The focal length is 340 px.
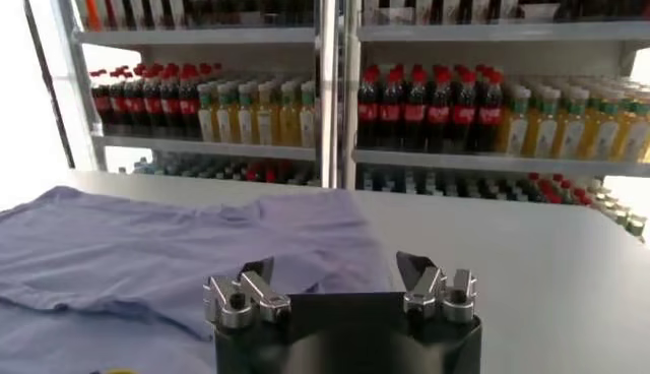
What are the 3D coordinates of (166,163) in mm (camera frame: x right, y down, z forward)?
(-662, -114, 1366)

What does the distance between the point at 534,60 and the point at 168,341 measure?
1.378 metres

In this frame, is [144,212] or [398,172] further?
[398,172]

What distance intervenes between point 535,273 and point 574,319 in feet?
0.216

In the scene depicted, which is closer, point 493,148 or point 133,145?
point 493,148

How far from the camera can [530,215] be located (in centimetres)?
48.2

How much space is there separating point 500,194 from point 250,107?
86.6 cm

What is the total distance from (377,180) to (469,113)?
0.403 meters

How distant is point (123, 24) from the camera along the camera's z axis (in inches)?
44.60

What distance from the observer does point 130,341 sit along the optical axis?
0.275m

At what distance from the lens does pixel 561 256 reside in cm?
39.0

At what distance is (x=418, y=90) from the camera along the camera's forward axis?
0.983 metres

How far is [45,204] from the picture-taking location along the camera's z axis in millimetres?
527

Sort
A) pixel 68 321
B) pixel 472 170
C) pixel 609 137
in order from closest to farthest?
pixel 68 321
pixel 609 137
pixel 472 170

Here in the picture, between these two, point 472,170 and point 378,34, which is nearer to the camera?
point 378,34

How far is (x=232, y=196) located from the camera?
55.2 cm

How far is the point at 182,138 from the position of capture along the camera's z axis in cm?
118.6

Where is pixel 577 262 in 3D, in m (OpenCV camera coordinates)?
(0.281, 0.081, 0.378)

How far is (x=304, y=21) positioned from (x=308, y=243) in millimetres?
835

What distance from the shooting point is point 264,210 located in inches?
19.81

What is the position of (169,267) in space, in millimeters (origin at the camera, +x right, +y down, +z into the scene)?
(-177, 85, 372)

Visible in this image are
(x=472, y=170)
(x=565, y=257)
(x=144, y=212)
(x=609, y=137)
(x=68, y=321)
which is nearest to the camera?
(x=68, y=321)

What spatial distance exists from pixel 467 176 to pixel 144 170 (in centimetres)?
127.5
